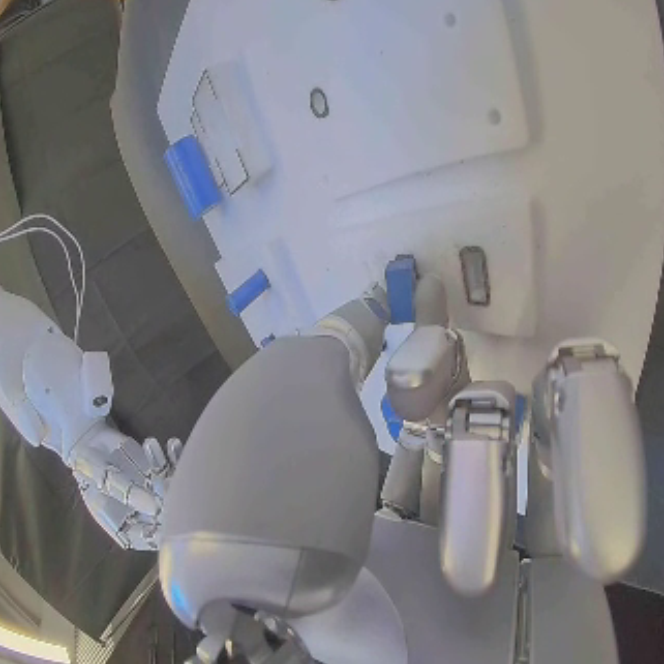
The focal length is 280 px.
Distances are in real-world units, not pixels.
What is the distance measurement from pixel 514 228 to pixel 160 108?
0.360m

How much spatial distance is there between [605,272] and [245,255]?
276 millimetres

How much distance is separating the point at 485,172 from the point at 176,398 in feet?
4.311

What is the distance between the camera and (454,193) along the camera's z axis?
0.346ft

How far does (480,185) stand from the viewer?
0.096 meters

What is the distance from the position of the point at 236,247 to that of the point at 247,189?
0.074m

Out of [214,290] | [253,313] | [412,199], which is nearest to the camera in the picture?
[412,199]

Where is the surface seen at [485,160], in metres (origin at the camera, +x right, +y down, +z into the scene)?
(0.056, -0.054, 0.090)

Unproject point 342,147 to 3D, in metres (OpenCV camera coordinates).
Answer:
(0.003, -0.073, 0.128)

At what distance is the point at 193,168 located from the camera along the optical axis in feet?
0.753

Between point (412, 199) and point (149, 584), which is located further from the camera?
point (149, 584)

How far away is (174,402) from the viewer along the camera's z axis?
3.715 ft

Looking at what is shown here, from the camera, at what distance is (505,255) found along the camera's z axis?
97 mm

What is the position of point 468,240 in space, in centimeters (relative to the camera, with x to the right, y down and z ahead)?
(5.7, -3.2, 10.7)

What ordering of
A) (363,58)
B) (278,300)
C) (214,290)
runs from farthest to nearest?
(214,290) > (278,300) > (363,58)

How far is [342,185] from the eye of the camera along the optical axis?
0.140 metres

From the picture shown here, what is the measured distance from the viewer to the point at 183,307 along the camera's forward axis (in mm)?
1100

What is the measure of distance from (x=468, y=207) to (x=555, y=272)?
1.64 inches

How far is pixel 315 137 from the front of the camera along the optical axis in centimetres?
13.8

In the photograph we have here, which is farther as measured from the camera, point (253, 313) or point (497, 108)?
point (253, 313)

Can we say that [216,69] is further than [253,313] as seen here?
No

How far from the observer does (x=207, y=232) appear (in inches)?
13.60

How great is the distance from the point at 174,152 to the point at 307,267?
15.6 centimetres
